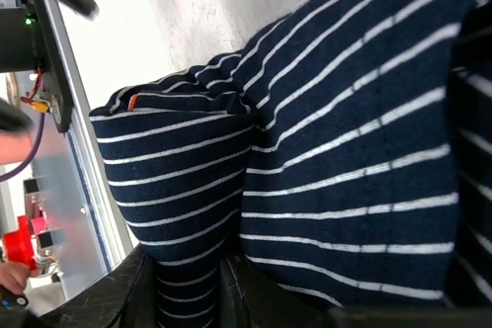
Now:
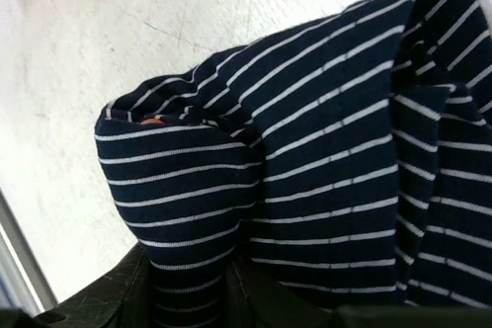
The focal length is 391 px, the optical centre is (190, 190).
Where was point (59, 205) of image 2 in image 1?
hidden
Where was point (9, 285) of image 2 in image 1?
[107, 246]
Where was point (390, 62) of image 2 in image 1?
moved
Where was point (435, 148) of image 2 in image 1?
moved
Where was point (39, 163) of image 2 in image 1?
hidden
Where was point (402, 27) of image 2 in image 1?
moved
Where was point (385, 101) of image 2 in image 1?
moved
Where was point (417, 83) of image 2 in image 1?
moved
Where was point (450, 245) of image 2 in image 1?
out of view
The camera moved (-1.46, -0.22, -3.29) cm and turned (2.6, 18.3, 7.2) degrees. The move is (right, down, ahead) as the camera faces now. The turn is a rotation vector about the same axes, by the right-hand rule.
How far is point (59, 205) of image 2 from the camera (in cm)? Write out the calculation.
Match in image 1: hidden, so can't triangulate
Depth: about 24.2 cm
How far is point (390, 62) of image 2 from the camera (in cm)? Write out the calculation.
Match in image 1: it moved, so can't triangulate
Depth: about 8.1 cm
